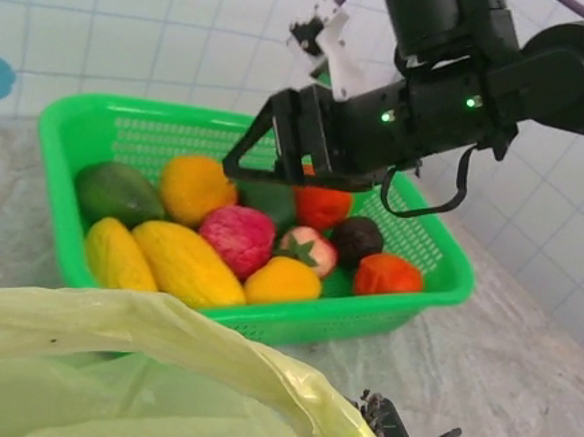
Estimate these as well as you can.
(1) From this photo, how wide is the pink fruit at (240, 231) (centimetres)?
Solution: Looks like 6.3 cm.
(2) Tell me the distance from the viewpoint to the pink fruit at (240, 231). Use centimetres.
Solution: I'd estimate 47.0 cm.
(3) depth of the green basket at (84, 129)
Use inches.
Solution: Maybe 18.0 in.
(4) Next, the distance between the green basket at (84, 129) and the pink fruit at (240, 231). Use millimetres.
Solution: Approximately 162 mm.
